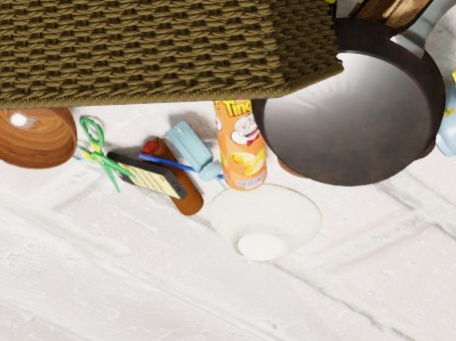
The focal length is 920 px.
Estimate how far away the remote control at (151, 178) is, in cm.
129.6
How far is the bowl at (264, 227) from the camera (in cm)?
140.2
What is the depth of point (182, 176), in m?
1.309
